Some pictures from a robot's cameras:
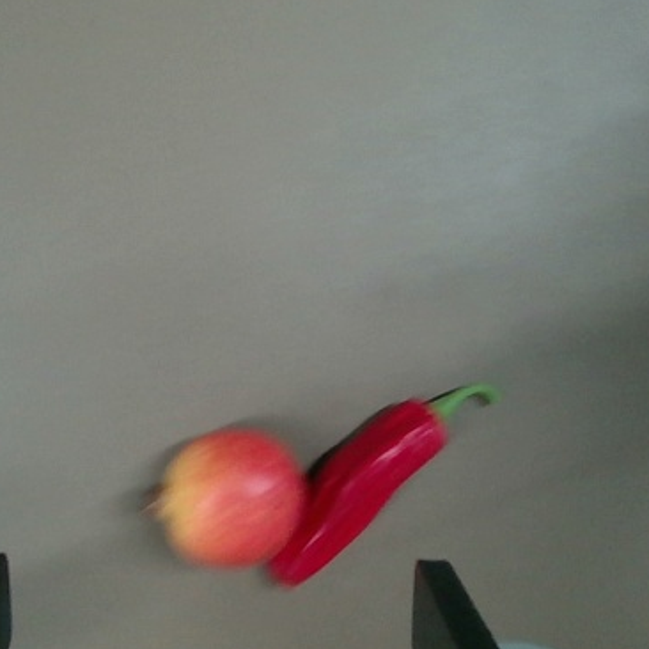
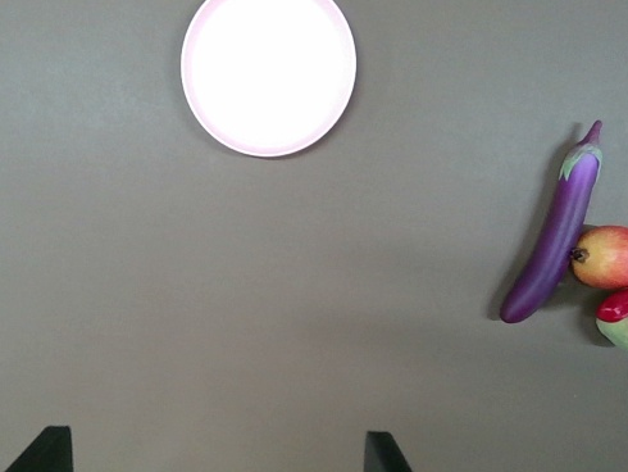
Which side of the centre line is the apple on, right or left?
Right

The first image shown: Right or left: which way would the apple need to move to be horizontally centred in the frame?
Right

